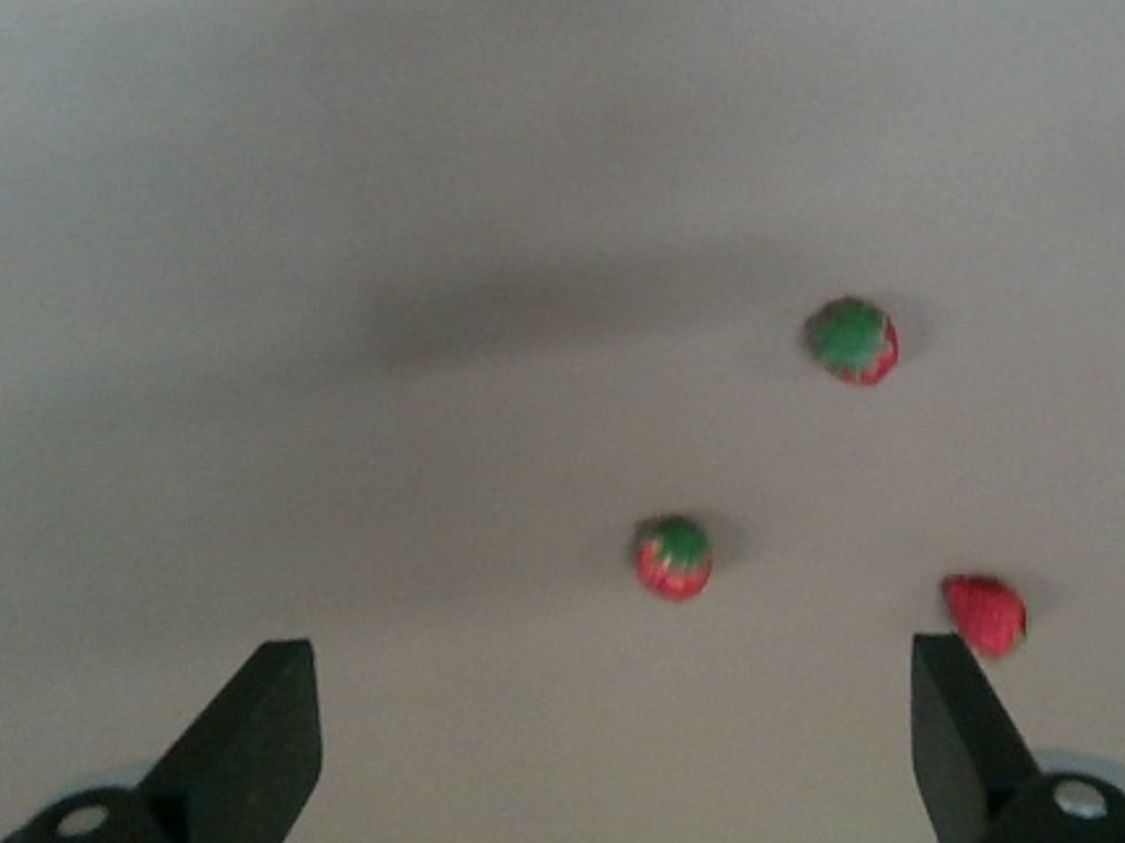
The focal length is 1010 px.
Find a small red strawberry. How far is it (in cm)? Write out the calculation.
Location: (985, 609)
Opposite edges: (970, 575), (1007, 650)
Size in the image = √((1007 - 970)² + (650 - 575)²) = 84 px
Actual size ≈ 3.4 cm
Distance = focal length · actual size / size in the image = 1010 · 3.4 / 84 = 40.9 cm
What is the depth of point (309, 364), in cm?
40.6
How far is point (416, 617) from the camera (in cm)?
45.2
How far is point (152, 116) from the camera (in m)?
0.369
